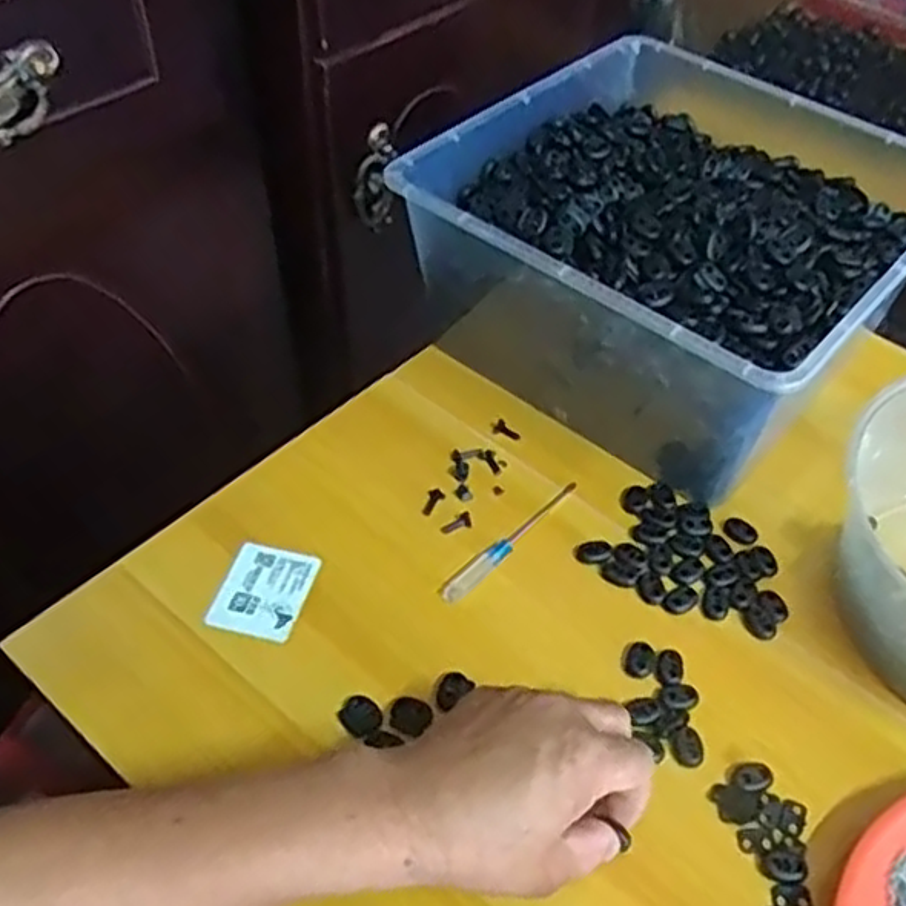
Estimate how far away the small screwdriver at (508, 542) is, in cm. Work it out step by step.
Edges: (443, 600), (574, 482)
Actual span across the view ≈ 10.8 cm
Span in the image = √((574 - 443)² + (600 - 482)²) = 176 px
Focal length ≈ 940 px
Depth = focal length · actual span / span in the image = 940 · 10.8 / 176 = 57.7 cm
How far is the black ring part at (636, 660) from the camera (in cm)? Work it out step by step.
Edges: (639, 641), (639, 679)
Actual span across the view ≈ 2.1 cm
Span in the image = 679 - 641 = 38 px
Depth = focal length · actual span / span in the image = 940 · 2.1 / 38 = 51.9 cm
